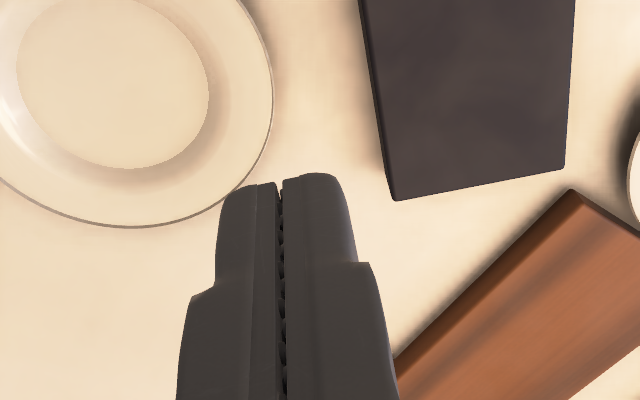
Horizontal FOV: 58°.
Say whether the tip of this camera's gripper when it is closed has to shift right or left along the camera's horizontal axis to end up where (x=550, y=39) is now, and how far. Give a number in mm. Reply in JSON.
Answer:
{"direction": "right", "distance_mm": 87}

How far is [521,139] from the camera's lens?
22.1 cm

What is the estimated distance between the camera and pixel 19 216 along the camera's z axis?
0.253m

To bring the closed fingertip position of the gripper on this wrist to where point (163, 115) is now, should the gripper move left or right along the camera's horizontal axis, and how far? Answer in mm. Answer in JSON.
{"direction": "left", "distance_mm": 53}

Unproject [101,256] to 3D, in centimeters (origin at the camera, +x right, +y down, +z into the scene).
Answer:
(-10.1, 2.6, 26.9)

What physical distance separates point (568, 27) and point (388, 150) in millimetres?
74

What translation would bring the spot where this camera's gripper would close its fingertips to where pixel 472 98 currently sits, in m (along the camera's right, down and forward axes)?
(0.063, -0.026, 0.076)

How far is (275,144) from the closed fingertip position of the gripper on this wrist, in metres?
0.109

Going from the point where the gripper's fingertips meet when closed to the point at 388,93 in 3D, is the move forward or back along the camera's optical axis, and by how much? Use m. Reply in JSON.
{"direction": "forward", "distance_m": 0.072}

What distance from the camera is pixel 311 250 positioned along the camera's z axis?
89 mm

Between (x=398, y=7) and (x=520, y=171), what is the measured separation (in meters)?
0.085

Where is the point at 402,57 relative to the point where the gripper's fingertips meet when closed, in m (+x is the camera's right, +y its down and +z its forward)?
(0.036, -0.038, 0.065)

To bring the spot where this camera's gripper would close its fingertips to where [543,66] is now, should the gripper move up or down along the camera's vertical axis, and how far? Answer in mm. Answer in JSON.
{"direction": "up", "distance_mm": 36}

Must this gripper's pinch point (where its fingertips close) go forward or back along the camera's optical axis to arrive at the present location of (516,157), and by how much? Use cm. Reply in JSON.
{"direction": "forward", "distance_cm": 9.2}

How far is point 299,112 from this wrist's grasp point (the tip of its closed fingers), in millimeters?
103

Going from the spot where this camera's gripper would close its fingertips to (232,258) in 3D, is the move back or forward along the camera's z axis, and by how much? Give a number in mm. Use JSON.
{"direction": "back", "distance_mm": 43}

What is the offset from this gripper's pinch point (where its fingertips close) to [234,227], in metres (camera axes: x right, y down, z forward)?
(-0.006, 0.016, -0.037)

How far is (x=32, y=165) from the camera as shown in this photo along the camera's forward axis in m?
0.227

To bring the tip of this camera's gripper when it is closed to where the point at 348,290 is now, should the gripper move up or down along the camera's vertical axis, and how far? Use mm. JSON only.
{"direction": "down", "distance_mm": 24}

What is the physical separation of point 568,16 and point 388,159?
0.258 ft
